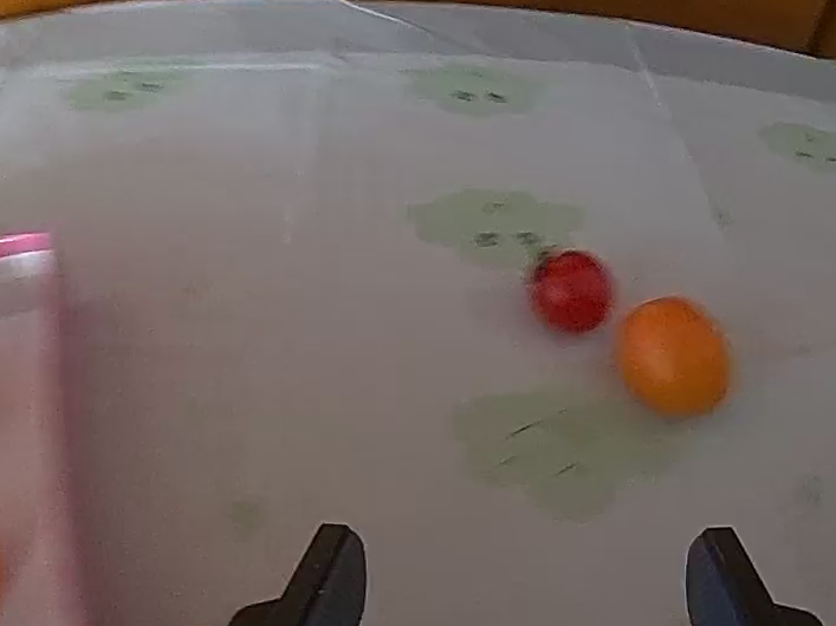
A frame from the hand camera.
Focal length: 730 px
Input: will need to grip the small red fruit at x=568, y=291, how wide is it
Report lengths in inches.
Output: ~1.1 inches
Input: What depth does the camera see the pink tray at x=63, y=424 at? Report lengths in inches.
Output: ~7.2 inches
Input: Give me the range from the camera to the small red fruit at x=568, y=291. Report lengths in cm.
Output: ~23.5 centimeters
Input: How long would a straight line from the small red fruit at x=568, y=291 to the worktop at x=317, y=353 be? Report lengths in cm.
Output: ~8.3 centimeters
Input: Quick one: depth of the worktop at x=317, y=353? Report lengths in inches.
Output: ~8.7 inches
